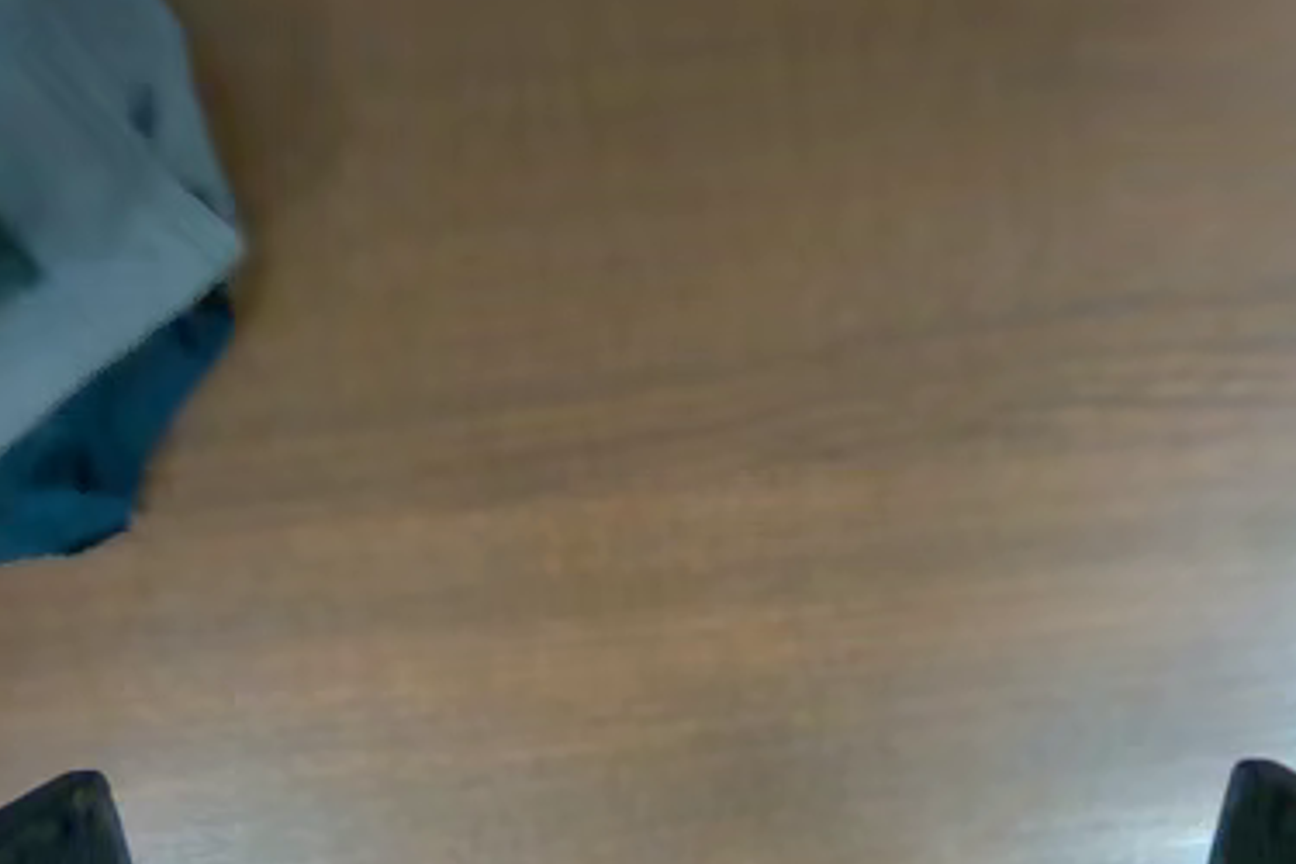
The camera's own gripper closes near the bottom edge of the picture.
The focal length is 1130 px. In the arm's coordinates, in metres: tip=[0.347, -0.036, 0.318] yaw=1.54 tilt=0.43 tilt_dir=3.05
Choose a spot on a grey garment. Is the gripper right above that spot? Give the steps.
Grey garment: pixel (5, 43)
Going straight down, the gripper lands at: (654, 498)
Gap right in the image ≈ -0.210 m
Gap up in the image ≈ 0.150 m
Image right, in the arm's axes = (cos(yaw), sin(yaw)) = (cos(1.54), sin(1.54)) = (0.031, 1.000)
Image up, in the arm's axes = (-sin(yaw), cos(yaw)) = (-1.000, 0.031)
Move = gap right × image right + gap up × image up = -0.210 × (0.031, 1.000) + 0.150 × (-1.000, 0.031) = (-0.157, -0.205) m
Target = tip + move = (0.347, -0.036) + (-0.157, -0.205) = (0.190, -0.241) m
Length of the move = √((-0.157)² + (-0.205)²) = 0.258 m
Lined up (within 0.02 m)? 0.258 ≥ 0.02, so no
